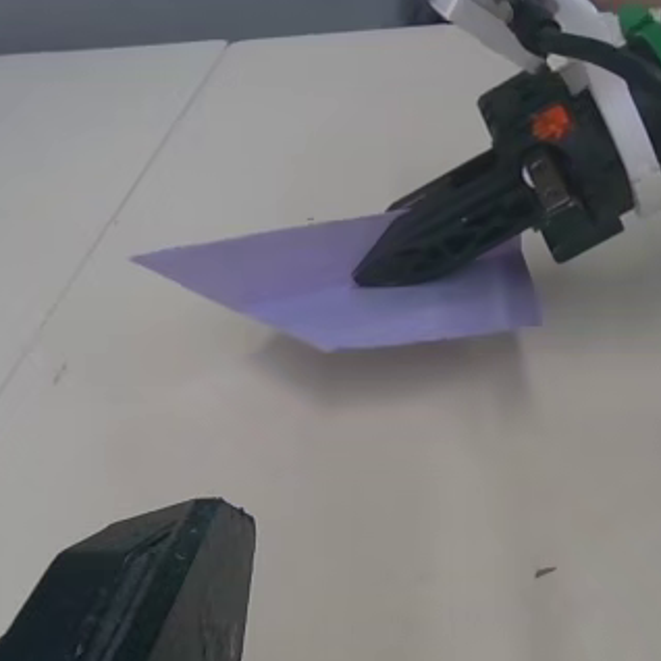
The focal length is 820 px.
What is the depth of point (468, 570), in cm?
24.3
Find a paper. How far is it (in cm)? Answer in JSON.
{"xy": [304, 294], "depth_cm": 31.7}
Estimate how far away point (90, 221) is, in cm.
43.9
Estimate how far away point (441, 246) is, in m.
0.299
